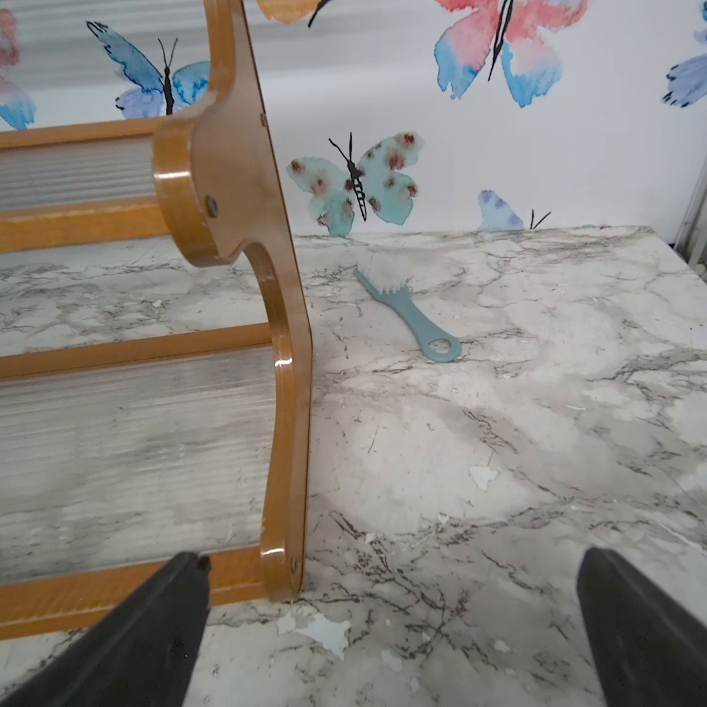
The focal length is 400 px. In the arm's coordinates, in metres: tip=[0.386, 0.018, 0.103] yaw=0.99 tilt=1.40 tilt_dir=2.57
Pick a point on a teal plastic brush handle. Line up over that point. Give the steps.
Teal plastic brush handle: pixel (399, 300)
Where the gripper would land: (396, 706)
Error right in the picture ≈ 0.006 m
Error up in the picture ≈ 0.266 m
Picture right, in the arm's axes = (cos(yaw), sin(yaw)) = (cos(0.99), sin(0.99)) = (0.549, 0.836)
Picture up, in the arm's axes = (-sin(yaw), cos(yaw)) = (-0.836, 0.549)
Move = error right × picture right + error up × picture up = 0.006 × (0.549, 0.836) + 0.266 × (-0.836, 0.549) = (-0.219, 0.151) m
Target = tip + move = (0.386, 0.018) + (-0.219, 0.151) = (0.167, 0.169) m
Distance to move = √((-0.219)² + 0.151²) = 0.266 m
Lined up before moving (within 0.02 m)? 0.266 ≥ 0.02, so no
